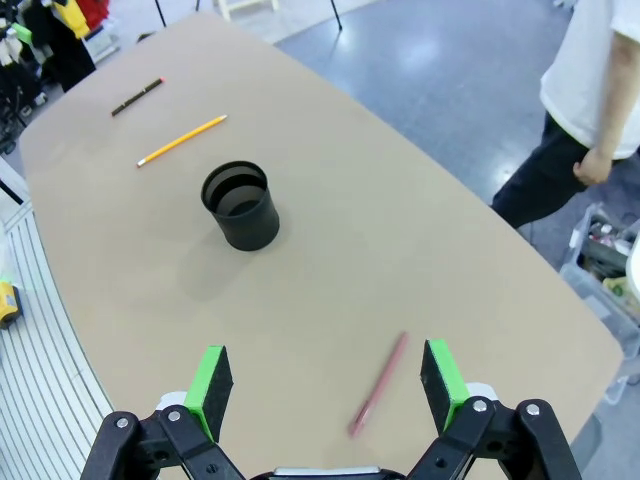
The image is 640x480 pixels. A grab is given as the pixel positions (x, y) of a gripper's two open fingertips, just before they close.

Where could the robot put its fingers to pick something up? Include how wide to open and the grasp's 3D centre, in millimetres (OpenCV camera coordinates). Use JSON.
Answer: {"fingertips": [[221, 236], [277, 202]], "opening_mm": 81, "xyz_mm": [-88, -35, 443]}

